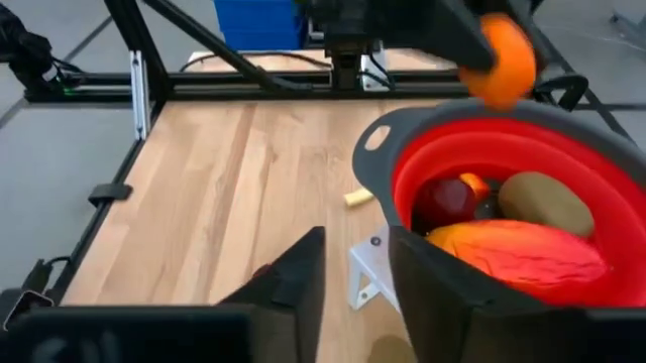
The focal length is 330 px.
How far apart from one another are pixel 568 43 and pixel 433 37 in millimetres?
2982

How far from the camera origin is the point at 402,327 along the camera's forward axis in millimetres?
369

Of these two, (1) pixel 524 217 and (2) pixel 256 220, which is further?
(2) pixel 256 220

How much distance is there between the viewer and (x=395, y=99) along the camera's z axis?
62.9 cm

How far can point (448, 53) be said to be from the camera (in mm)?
168

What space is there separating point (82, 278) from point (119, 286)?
55 millimetres

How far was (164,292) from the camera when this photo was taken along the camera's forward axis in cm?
40.1

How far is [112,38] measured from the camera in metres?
2.613

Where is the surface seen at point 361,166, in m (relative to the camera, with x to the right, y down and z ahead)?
(0.027, -0.012, 0.235)

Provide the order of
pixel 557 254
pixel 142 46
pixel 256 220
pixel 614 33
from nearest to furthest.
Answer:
pixel 557 254, pixel 256 220, pixel 142 46, pixel 614 33

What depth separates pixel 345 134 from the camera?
1.877 feet

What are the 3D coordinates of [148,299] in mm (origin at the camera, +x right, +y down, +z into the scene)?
(-216, 144, 396)

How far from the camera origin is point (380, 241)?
0.938ft

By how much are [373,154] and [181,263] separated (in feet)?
1.044

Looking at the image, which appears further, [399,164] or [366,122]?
[366,122]

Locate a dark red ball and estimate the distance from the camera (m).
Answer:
[443,200], 0.252 m

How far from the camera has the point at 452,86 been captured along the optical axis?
630 millimetres

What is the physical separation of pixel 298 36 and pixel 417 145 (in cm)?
203.0
